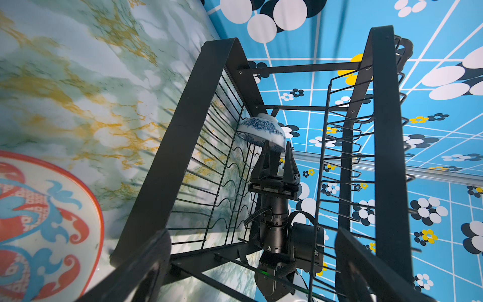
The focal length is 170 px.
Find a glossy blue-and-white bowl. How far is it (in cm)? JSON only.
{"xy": [261, 129], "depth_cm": 34.6}
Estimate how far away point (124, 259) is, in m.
0.157
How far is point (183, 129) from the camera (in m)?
0.196
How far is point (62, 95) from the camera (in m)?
0.133
